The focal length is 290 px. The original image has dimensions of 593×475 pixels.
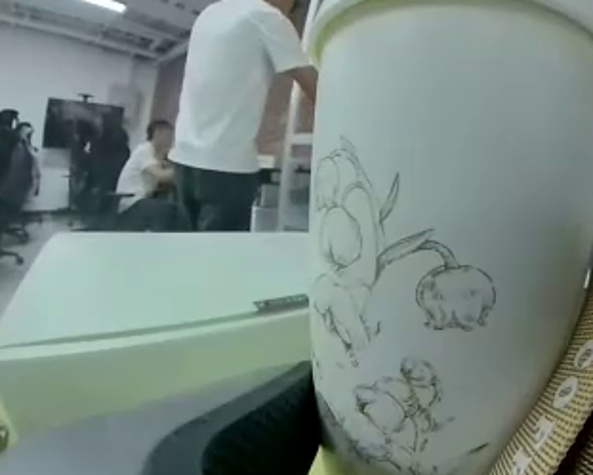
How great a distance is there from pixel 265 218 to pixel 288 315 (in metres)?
1.889

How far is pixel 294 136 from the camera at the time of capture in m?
1.501

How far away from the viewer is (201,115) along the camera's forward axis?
1.057m

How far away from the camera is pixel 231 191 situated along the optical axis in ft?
3.680

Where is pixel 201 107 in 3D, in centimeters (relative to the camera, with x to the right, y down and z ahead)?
(-36.6, -45.1, 105.0)

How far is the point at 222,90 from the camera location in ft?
3.305

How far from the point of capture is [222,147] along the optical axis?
106.9cm

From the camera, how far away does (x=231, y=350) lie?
171 mm

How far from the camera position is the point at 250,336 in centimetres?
17.7

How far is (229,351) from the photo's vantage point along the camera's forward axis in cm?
17.0

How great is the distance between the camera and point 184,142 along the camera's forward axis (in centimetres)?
112.7

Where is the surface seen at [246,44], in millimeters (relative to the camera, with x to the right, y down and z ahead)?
(-218, -655, 950)

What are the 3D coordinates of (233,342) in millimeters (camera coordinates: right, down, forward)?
(-38, 59, 171)
